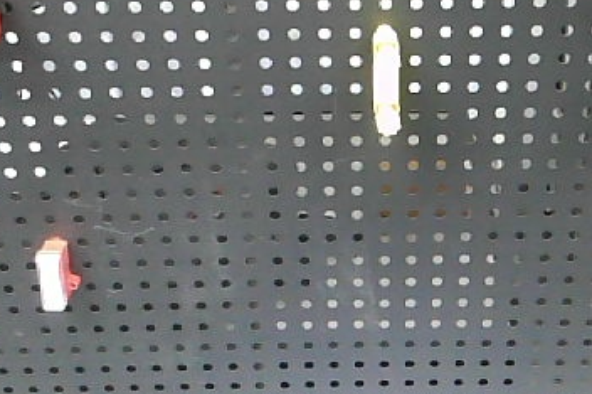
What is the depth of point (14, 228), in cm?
47.8
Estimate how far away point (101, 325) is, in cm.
50.9
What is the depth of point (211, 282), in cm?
49.5
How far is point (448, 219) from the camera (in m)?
0.48
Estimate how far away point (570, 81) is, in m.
0.44
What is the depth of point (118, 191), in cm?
46.5
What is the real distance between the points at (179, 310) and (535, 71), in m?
0.26
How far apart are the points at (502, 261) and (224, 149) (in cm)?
17.5
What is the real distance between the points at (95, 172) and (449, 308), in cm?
22.3
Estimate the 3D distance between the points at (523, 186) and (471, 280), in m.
0.07
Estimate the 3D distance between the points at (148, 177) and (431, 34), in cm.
17.6
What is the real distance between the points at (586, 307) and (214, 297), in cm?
22.6
